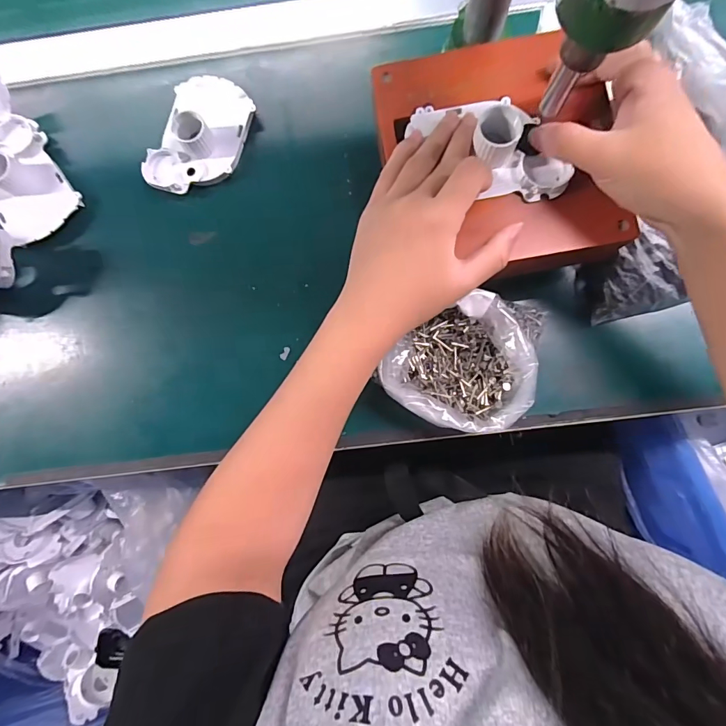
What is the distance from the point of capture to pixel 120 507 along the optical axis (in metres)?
0.41

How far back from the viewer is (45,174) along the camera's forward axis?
34.7cm

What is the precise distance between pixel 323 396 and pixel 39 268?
0.29 meters

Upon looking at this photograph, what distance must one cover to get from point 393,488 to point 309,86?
0.37m

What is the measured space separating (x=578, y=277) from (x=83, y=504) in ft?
1.99

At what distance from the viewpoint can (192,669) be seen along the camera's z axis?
0.22m

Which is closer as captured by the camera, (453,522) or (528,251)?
(528,251)

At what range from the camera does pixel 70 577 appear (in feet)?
1.90

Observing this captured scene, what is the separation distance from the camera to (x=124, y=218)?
13.91 inches

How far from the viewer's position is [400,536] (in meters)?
0.32

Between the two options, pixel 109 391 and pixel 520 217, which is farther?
pixel 109 391

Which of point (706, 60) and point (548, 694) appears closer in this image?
point (548, 694)

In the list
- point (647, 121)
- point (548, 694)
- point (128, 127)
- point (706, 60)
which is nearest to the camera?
point (548, 694)

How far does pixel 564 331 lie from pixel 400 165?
200mm

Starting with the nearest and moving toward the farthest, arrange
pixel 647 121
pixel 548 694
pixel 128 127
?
pixel 548 694, pixel 647 121, pixel 128 127

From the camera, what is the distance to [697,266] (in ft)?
0.80

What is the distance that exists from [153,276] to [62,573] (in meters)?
0.48

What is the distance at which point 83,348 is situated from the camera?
1.172ft

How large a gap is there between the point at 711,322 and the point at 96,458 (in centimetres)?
45.8

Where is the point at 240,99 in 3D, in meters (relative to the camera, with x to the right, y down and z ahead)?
(-0.102, -0.217, 0.348)

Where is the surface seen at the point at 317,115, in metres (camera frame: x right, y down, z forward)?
(-0.039, -0.212, 0.361)

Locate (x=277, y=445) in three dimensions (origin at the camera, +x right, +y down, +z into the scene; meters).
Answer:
(-0.056, 0.054, 0.277)

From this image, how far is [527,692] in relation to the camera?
0.19 metres
